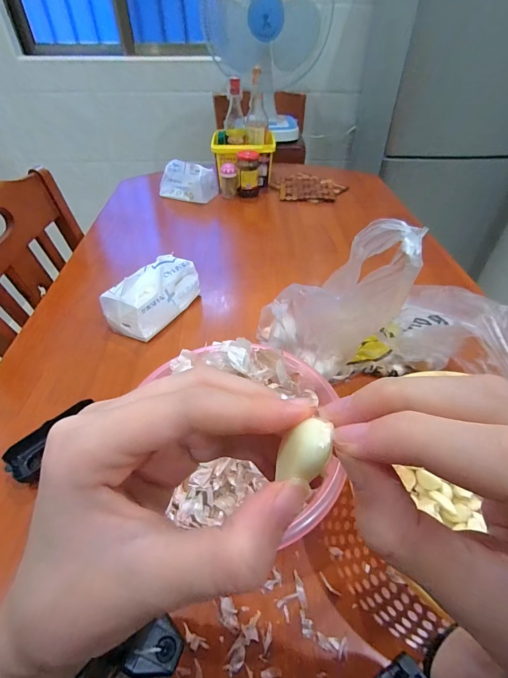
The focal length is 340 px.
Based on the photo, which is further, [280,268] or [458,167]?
[458,167]

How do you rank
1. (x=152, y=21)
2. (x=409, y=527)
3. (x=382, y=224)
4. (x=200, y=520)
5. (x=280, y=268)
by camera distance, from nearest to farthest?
(x=409, y=527), (x=382, y=224), (x=200, y=520), (x=280, y=268), (x=152, y=21)

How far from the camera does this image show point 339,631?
0.29 m

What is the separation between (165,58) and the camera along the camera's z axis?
5.369 feet

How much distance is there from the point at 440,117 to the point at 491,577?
198.1 centimetres

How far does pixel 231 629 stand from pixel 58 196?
0.89 metres

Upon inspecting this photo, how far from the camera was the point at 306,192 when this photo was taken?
3.298 feet

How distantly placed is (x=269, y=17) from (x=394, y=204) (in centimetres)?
70.7

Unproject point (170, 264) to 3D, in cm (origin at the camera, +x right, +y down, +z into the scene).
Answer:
(-14.5, -13.0, 58.5)

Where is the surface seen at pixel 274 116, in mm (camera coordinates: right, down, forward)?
(84, -897, 1356)

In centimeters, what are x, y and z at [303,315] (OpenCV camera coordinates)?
(5.9, -2.8, 40.4)

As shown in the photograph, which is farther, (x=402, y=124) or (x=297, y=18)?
(x=402, y=124)

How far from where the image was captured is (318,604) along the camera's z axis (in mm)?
308

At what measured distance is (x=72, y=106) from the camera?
1727 mm

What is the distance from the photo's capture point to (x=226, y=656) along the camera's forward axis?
28.3 cm

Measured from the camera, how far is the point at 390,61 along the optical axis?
151.3cm

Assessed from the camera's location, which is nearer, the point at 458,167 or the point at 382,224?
the point at 382,224

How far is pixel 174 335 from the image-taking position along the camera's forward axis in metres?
0.58

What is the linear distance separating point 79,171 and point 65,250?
1.39m

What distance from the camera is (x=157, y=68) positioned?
5.441ft

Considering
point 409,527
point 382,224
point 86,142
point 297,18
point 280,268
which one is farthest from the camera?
point 86,142

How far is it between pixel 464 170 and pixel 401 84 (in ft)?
1.72

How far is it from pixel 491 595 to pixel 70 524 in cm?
11.2
